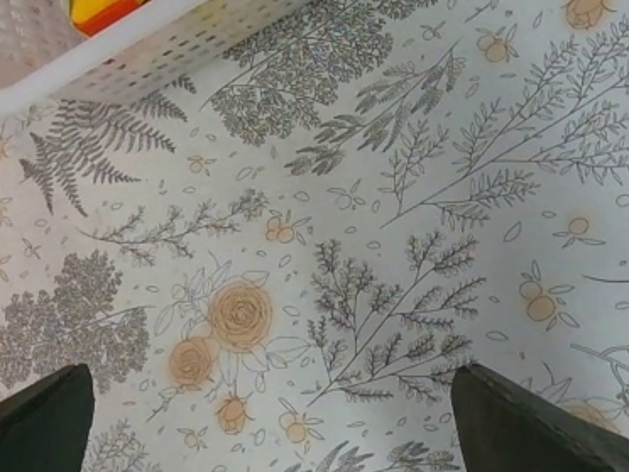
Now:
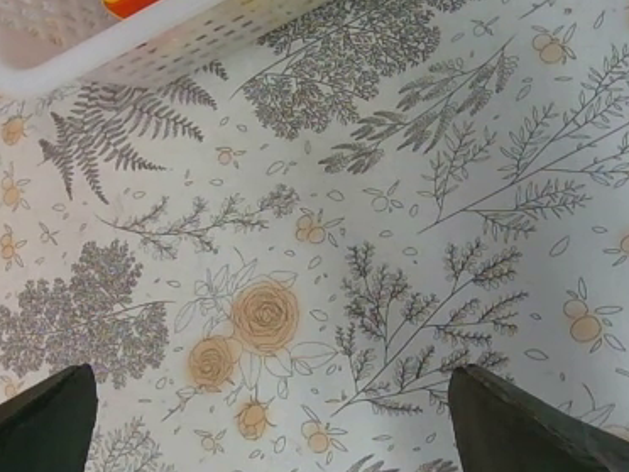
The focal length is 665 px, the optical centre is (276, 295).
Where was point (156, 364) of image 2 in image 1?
[138, 367]
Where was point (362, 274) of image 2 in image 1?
[330, 269]
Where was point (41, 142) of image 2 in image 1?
[21, 162]
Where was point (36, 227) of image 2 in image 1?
[19, 243]
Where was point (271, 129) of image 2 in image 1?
[238, 137]
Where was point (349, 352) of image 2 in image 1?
[321, 344]
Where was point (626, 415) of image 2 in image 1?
[583, 388]
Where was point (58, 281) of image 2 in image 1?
[42, 293]
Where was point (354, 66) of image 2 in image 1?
[313, 74]
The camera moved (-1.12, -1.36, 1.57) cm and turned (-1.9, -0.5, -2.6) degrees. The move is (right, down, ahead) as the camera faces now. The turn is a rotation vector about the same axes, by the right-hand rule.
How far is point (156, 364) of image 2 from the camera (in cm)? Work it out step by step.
Same point in image 1: (138, 367)
Lens distortion: small
Corrected for the turn = (138, 367) rotated by (1.9, 0.5, 2.6) degrees = (142, 338)
Parallax in y = 338 - 364 = -26 px
Pixels from centre = 338 - 295 = 43 px
Depth = (focal length * move down - pixels from centre * move ahead) / parallax = (665 * (-1.36) - 43 * 1.57) / (-26) = (-904.4 - 67.51) / (-26) = -971.91 / (-26) = 37.4 cm
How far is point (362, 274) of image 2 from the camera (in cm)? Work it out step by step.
Same point in image 1: (330, 269)
Lens distortion: small
Corrected for the turn = (330, 269) rotated by (1.9, 0.5, 2.6) degrees = (338, 249)
Parallax in y = 249 - 274 = -25 px
Pixels from centre = 249 - 295 = -46 px
Depth = (focal length * move down - pixels from centre * move ahead) / parallax = (665 * (-1.36) - (-46) * 1.57) / (-25) = (-904.4 - (-72.22)) / (-25) = -832.18 / (-25) = 33.3 cm
